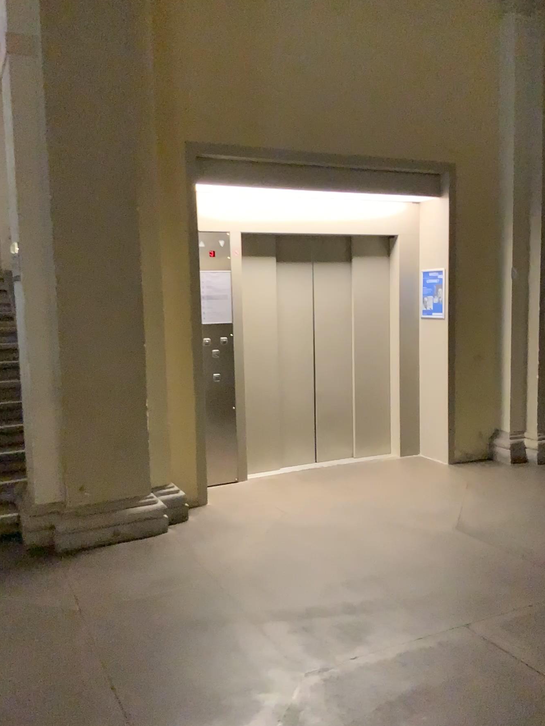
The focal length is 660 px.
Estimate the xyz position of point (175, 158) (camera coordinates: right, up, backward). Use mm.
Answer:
(-703, 1496, -4780)

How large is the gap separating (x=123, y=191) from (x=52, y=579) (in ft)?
7.89

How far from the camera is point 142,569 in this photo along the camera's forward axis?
3793 millimetres

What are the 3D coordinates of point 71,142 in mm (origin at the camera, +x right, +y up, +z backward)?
(-1245, 1365, -4052)

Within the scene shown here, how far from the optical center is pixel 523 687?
2590 mm

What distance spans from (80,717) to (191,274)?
3072mm

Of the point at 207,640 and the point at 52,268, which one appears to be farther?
the point at 52,268

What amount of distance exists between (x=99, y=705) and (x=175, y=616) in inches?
28.2

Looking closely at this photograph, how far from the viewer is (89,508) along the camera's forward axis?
4.27m

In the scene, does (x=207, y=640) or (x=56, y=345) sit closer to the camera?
(x=207, y=640)

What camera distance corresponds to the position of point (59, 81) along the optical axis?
13.1 ft

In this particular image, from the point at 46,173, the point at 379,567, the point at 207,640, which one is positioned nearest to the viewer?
the point at 207,640

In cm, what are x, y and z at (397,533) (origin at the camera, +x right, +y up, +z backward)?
(81, -110, -426)

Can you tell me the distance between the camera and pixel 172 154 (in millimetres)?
4763

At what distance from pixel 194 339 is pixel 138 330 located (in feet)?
1.98

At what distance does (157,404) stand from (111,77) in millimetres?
2160

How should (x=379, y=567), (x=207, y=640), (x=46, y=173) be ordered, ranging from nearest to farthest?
(x=207, y=640)
(x=379, y=567)
(x=46, y=173)

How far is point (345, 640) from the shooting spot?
9.71 ft

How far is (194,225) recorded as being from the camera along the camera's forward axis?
4.87 meters

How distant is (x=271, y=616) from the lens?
10.5 feet

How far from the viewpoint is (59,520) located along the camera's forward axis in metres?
4.17

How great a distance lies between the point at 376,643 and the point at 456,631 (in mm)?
389

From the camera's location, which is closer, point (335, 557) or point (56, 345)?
point (335, 557)
